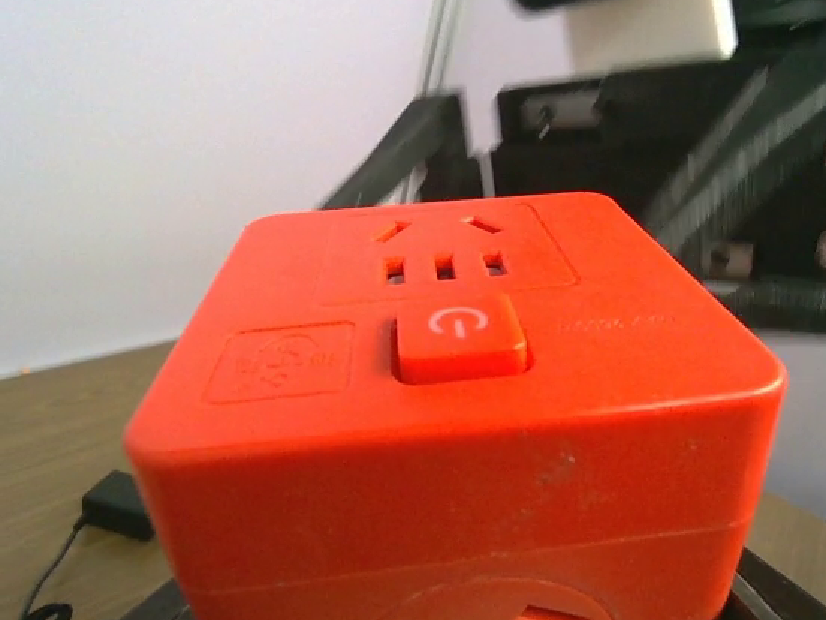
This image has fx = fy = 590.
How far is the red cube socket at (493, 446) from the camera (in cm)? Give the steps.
Actual size ≈ 5.4 cm
Edges: (126, 446), (769, 446)
Size in pixels = 769 - 126 = 643 px
Depth = focal length · actual size / size in pixels = 590 · 5.4 / 643 = 5.0 cm
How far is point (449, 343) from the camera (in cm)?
5.1
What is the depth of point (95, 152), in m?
0.544
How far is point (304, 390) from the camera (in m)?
0.050
